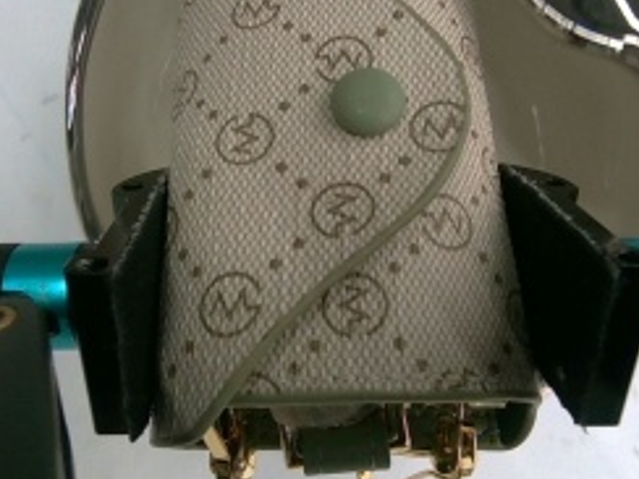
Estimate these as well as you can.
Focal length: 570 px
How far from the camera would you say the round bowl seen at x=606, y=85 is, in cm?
10.8 centimeters
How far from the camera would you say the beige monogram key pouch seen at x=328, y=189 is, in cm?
9.2 centimeters
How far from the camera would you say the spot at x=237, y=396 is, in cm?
8.4 centimeters
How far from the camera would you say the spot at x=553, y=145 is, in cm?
11.1 centimeters
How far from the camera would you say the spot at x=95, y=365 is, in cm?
7.9 centimeters
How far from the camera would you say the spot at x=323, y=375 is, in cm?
8.5 centimeters
